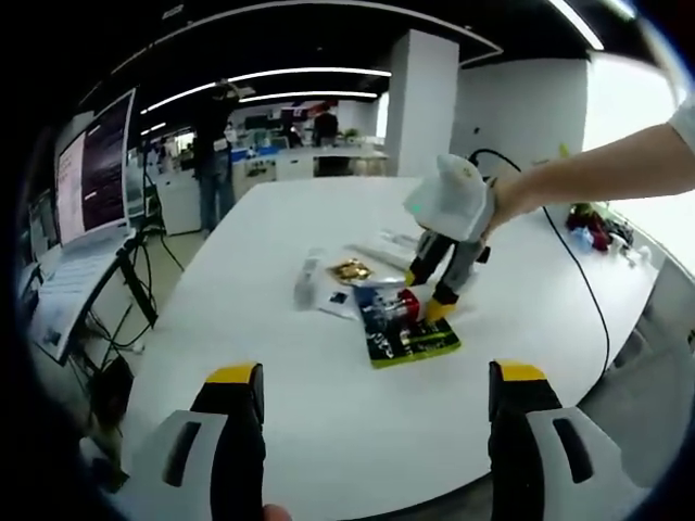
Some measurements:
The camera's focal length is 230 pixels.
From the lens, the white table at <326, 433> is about 17.1 cm away.
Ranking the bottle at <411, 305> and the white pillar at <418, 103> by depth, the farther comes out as the white pillar.
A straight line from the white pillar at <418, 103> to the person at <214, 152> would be 230.1 cm long.
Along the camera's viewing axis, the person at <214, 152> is 161.1 cm out.
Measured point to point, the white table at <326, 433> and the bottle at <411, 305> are 17.9 cm apart.
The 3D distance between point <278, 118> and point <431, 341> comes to 548.0 cm.
